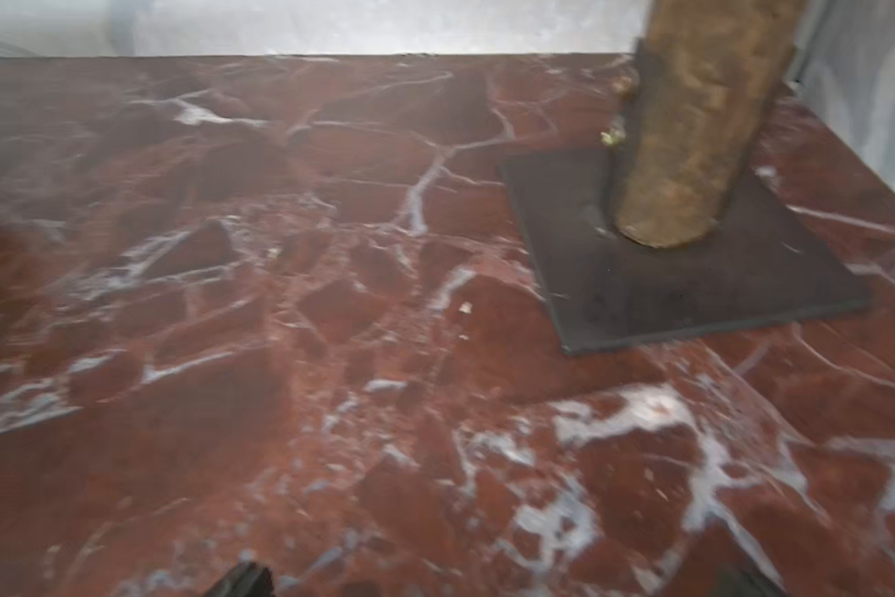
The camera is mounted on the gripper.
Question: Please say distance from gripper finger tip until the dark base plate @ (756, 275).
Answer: 0.186 metres

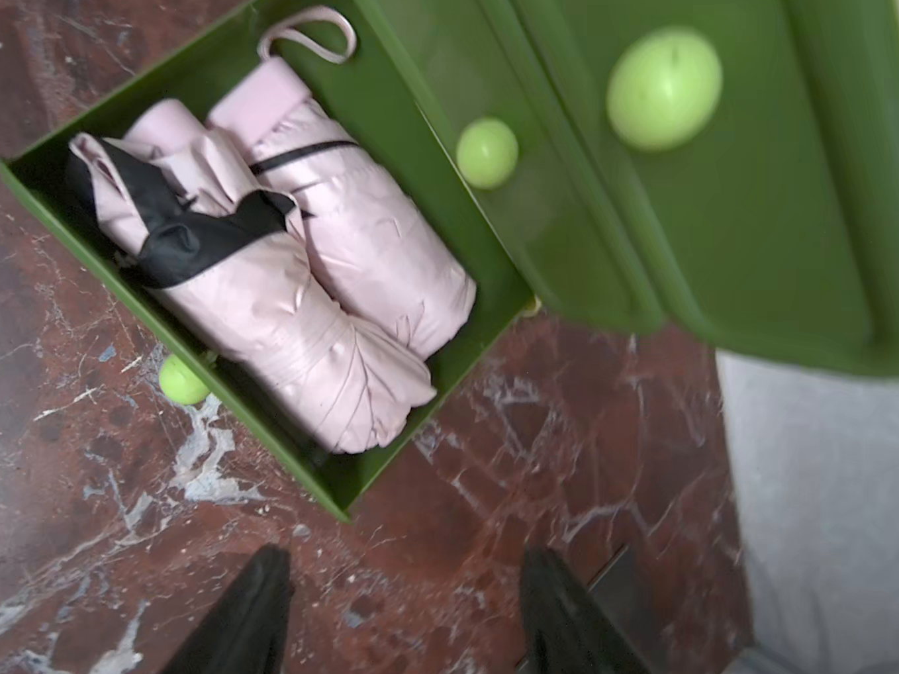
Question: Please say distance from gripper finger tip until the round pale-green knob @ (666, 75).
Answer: 0.115 metres

